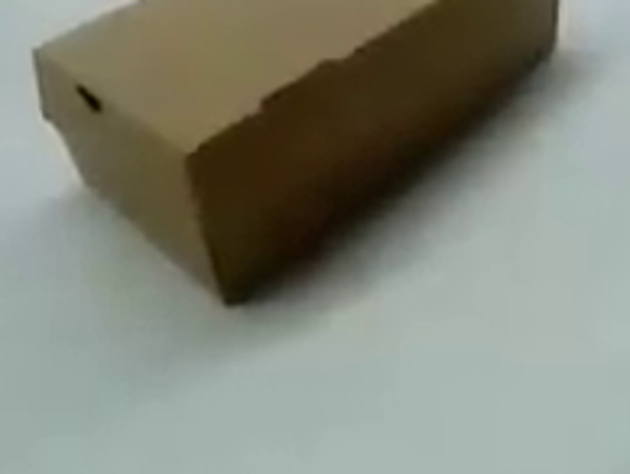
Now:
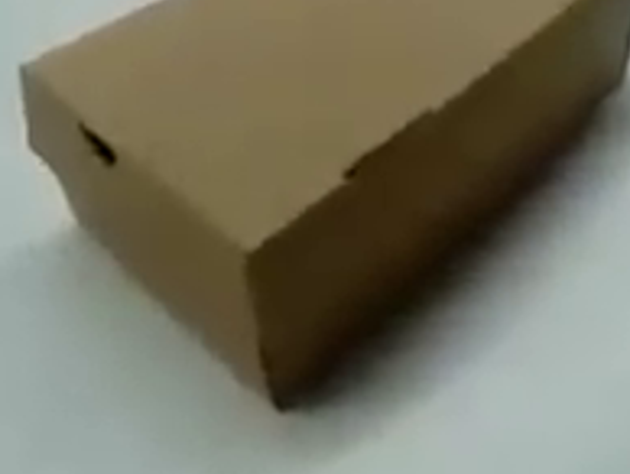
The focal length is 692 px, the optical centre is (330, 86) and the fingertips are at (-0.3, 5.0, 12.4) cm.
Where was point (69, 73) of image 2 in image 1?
[69, 50]
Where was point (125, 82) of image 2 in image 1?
[111, 51]
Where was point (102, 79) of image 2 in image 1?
[93, 52]
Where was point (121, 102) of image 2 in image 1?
[106, 65]
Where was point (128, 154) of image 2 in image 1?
[110, 101]
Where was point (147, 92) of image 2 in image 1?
[127, 56]
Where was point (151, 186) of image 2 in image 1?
[125, 122]
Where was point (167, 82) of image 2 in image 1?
[144, 49]
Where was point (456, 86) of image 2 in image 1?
[360, 41]
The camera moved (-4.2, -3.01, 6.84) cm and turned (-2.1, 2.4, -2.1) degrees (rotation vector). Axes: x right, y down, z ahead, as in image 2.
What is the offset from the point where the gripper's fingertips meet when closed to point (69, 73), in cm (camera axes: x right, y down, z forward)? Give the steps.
Match in image 1: (69, 50)
Lens distortion: large, but it mostly cancels out here
Without the rotation = (69, 50) rotated by (2.1, -2.4, 2.1) degrees = (37, 13)
Parallax in y = 13 - 73 = -60 px
Pixels from centre = 13 - 86 = -73 px
Depth = (focal length * move down - pixels from centre * move ahead) / parallax = (692 * (-3.01) - (-73) * 6.84) / (-60) = (-2082.92 - (-499.32)) / (-60) = -1583.6 / (-60) = 26.4 cm
Right of the camera ~ -10.4 cm
Down from the camera ~ -0.5 cm
Offset = (right, down, depth) - fingertips = (-10.4, -0.5, 26.4) - (-0.3, 5.0, 12.4) = (-10.1, -5.5, 14.0) cm
Between the fingers? no
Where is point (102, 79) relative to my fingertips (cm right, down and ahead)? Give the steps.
Match in image 1: (93, 52)
Lens distortion: small
Without the rotation = (93, 52) rotated by (2.1, -2.4, 2.1) degrees = (61, 16)
Parallax in y = 16 - 79 = -63 px
Pixels from centre = 16 - 86 = -70 px
Depth = (focal length * move down - pixels from centre * move ahead) / parallax = (692 * (-3.01) - (-70) * 6.84) / (-63) = (-2082.92 - (-478.8)) / (-63) = -1604.12 / (-63) = 25.5 cm
Right of the camera ~ -8.7 cm
Down from the camera ~ -0.3 cm
Offset = (right, down, depth) - fingertips = (-8.7, -0.3, 25.5) - (-0.3, 5.0, 12.4) = (-8.4, -5.3, 13.1) cm
Between the fingers? no
